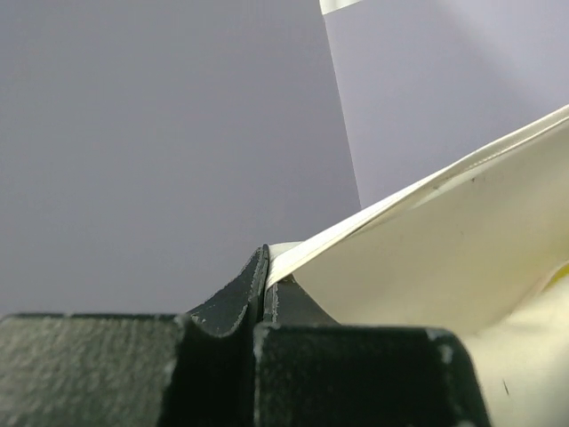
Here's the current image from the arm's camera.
At what distance from the camera does the surface at (94,193) appear? 531 millimetres
In this picture, how far from the camera is the surface at (208,271)? 689 millimetres
How big is the depth gap between the surface at (460,133) and the surface at (74,30)? 287 millimetres
What depth does the camera see the surface at (97,89) at? 522 millimetres
What's the camera depth reading for the surface at (325,120)? 912 millimetres
What depth does the camera see the surface at (539,94) at? 647 millimetres
Between the surface at (208,271) and the surface at (539,94), what's the distance? 716 millimetres
